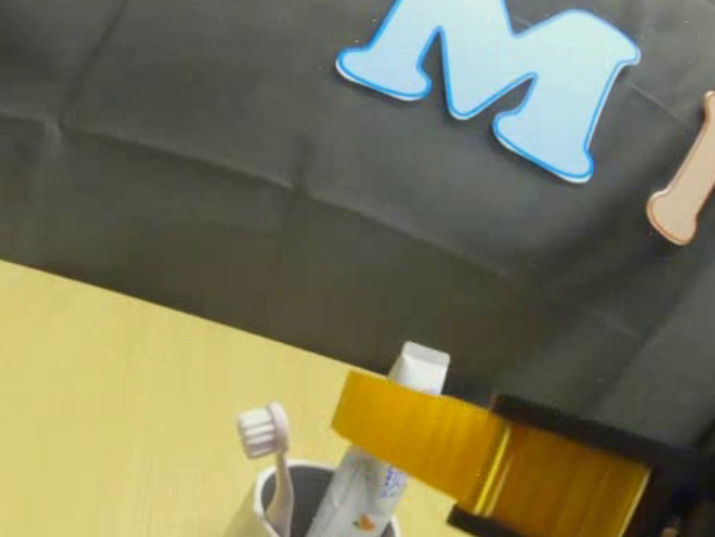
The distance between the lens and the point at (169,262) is 66 cm.
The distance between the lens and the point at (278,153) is 64 cm.
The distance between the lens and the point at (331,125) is 64 cm.
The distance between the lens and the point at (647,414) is 78 cm.
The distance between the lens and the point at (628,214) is 76 cm.
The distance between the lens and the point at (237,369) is 52 cm.
